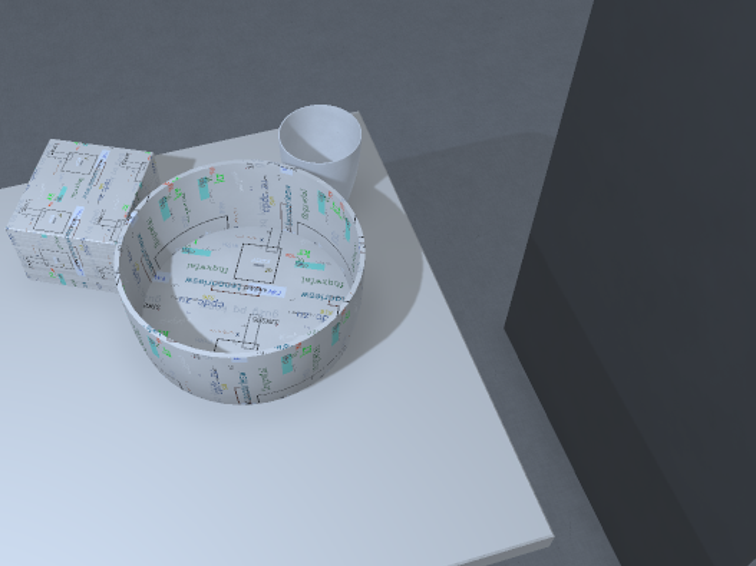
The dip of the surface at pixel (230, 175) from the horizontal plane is 90°.
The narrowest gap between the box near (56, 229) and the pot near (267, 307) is 0.5 centimetres.
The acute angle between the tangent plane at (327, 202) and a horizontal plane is 89°.
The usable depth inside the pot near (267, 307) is 9.7 centimetres.
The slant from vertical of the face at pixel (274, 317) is 90°.
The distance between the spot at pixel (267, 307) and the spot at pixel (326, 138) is 21.7 centimetres.
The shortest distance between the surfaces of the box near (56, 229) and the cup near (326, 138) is 13.5 centimetres.
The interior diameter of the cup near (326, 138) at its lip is 8.7 centimetres.
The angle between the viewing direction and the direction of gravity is 36°.
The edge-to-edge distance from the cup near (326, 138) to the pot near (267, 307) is 1.3 centimetres.
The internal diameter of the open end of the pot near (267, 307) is 23.4 centimetres.
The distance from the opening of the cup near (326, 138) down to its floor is 9.4 centimetres.
